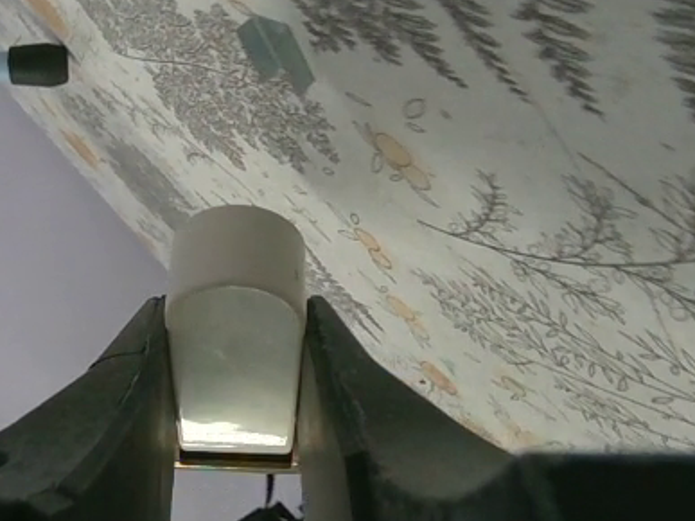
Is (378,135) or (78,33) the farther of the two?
(78,33)

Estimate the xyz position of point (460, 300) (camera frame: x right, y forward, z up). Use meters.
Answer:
(0.029, 0.211, -0.010)

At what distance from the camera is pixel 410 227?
0.196 meters

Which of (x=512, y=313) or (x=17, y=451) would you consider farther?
(x=512, y=313)

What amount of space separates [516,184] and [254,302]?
55 mm

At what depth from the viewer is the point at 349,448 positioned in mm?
78

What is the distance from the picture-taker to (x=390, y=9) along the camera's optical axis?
128 millimetres

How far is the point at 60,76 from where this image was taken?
0.332 meters

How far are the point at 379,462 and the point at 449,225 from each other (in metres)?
0.110

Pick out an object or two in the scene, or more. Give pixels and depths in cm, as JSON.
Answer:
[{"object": "stapler", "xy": [236, 374], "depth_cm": 12.5}]

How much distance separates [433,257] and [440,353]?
0.227ft

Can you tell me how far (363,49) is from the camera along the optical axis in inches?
5.68

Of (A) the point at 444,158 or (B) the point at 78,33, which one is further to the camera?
(B) the point at 78,33

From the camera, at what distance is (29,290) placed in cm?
74.1

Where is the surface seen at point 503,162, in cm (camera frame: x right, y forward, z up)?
(2.7, 14.0, 1.7)

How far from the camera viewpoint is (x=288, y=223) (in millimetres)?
123

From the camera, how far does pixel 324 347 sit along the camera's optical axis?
11.2 cm

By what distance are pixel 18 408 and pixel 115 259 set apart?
0.584ft
